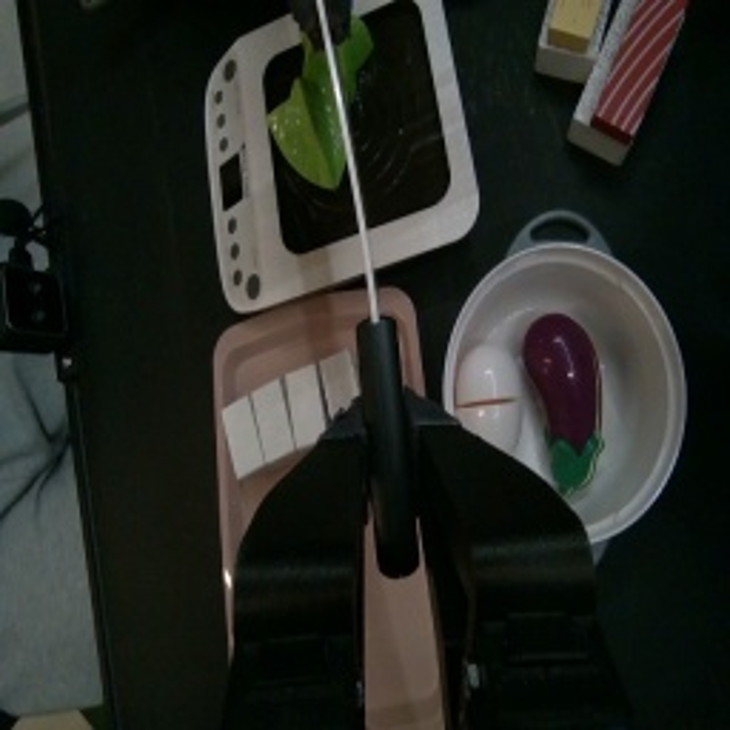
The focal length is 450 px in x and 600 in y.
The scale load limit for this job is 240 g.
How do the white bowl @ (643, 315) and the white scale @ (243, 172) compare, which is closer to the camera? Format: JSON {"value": "white bowl"}
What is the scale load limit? 240 g
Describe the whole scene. A black gripper holds a thin-bladed tool with a black handle above a dark table. Below it are a pink tray with white sliced blocks, a white scale with a green leafy-looking item on it, and a white bowl containing a toy eggplant and a white egg-like toy. Some toy pieces, including a red one with white stripes, sit at the top right.
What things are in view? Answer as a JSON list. ["black gripper", "thin-bladed tool with black handle", "white scale", "green leafy-looking item", "pink tray", "white sliced blocks", "white bowl", "toy eggplant", "white egg-like toy", "red and white striped piece", "yellowish block"]
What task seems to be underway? Handling toy food with a knife-like tool
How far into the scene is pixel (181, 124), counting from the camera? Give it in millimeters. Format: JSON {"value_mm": 375}
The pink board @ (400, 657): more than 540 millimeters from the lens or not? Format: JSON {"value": false}
